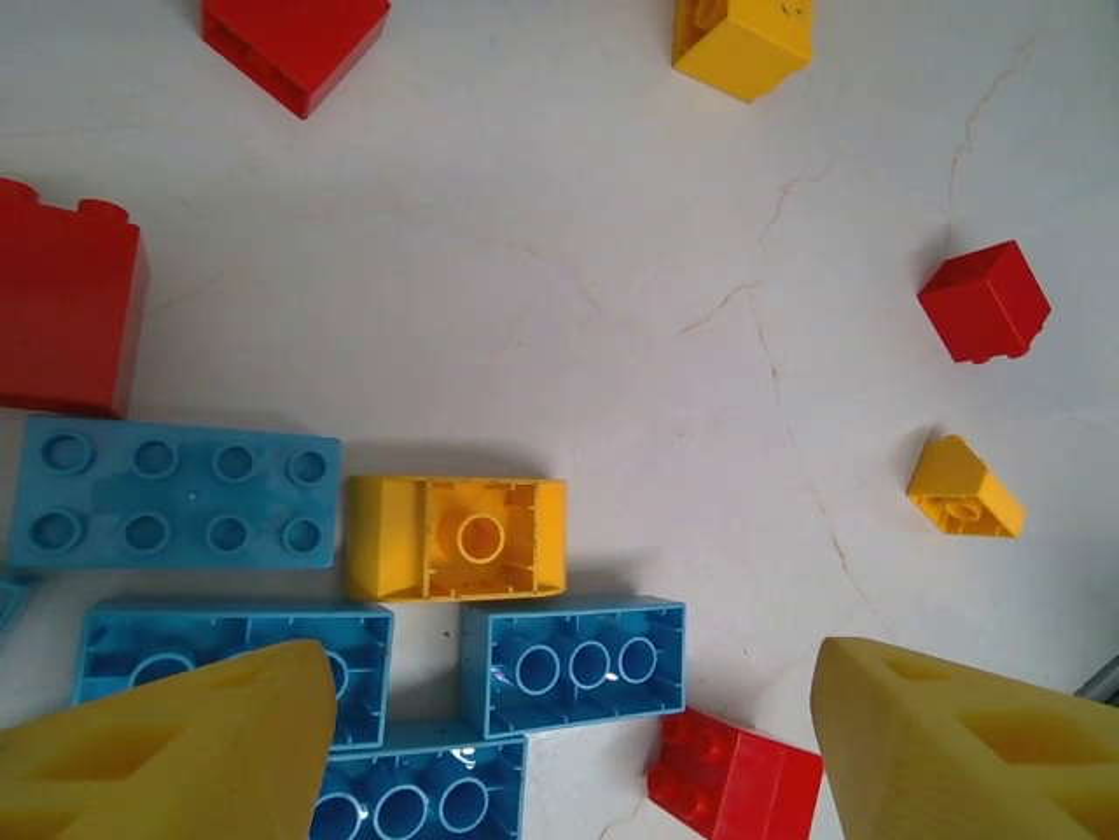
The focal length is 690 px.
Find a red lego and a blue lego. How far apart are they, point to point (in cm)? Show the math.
Red lego: pixel (731, 783), depth ≈ 19.8 cm
Blue lego: pixel (114, 494), depth ≈ 14.5 cm
Offset across the image ≈ 17.0 cm
Depth offset = 19.8 - 14.5 = 5.3 cm
Distance = √(offset across the image² + depth offset²) = √(17.0² + 5.3²) = 17.8 cm
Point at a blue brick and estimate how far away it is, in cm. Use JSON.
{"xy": [137, 643], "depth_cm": 14.4}
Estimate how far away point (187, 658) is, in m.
0.147
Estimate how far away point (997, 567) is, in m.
0.318
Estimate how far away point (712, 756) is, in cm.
20.2
